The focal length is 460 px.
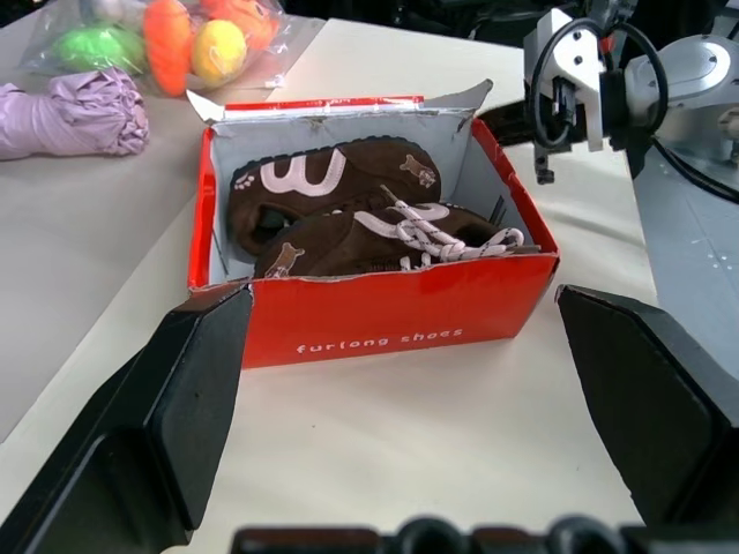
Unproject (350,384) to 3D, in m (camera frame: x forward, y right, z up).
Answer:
(0.265, -0.012, -0.062)

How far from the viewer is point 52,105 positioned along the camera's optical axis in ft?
1.097

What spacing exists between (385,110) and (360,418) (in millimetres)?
196

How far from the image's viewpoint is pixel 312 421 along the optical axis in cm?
25.0

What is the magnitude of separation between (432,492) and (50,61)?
48.0 cm

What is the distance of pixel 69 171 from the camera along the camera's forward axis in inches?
14.41

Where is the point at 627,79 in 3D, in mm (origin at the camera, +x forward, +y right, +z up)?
(287, 162, 127)

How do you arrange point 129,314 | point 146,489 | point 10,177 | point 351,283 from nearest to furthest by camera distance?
point 146,489, point 351,283, point 129,314, point 10,177

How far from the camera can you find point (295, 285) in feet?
0.704

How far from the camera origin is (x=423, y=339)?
0.275 meters

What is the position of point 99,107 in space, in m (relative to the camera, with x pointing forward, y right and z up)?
(0.336, -0.202, 0.127)

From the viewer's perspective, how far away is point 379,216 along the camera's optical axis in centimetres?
25.6

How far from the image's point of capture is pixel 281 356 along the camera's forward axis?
0.861 feet

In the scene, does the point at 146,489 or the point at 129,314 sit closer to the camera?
the point at 146,489

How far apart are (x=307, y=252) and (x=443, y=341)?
100 mm

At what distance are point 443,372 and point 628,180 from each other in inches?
10.81

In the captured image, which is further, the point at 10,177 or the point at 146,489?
the point at 10,177

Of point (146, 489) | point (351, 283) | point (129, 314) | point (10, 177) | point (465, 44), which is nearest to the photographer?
point (146, 489)

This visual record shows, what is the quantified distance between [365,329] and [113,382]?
0.635 feet

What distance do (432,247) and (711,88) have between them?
205 millimetres

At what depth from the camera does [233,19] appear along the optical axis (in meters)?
0.441

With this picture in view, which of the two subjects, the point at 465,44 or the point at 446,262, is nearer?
the point at 446,262

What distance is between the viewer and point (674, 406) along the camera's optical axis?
0.065 m
